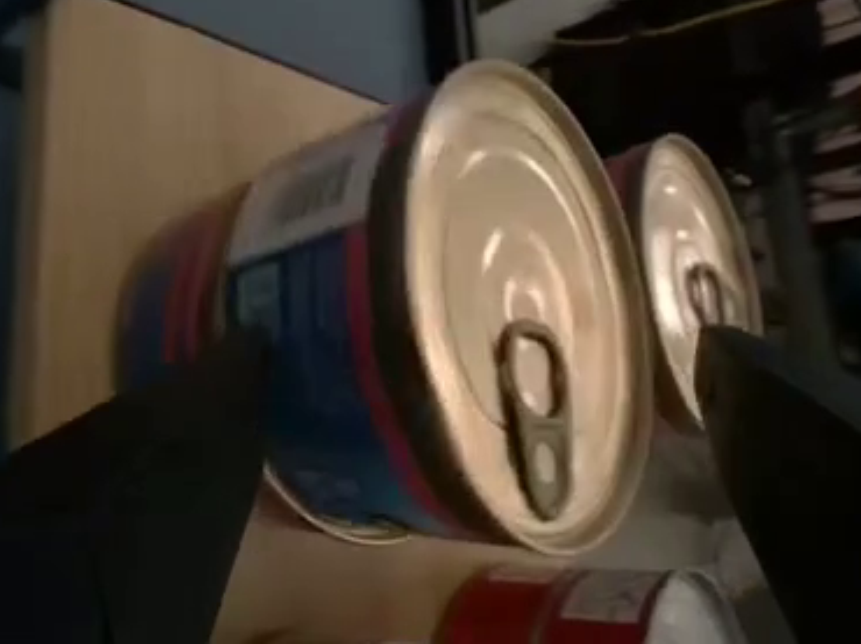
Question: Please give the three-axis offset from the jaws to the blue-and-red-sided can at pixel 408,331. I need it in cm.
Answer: 1.1 left, 0.2 up and 0.5 forward

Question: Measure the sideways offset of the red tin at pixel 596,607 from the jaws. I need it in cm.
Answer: 3.9 right

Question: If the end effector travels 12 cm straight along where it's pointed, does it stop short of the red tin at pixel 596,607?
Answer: No.

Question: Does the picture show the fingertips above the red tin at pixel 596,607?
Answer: Yes.

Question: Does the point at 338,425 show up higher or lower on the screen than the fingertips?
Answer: Lower.

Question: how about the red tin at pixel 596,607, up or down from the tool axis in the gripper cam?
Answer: down

